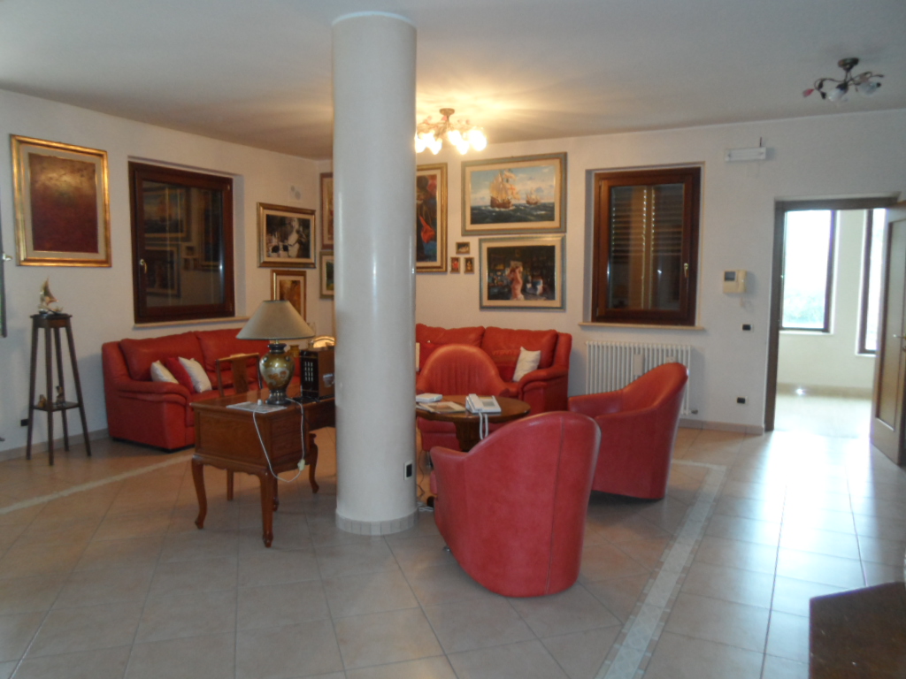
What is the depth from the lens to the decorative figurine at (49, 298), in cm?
528.7
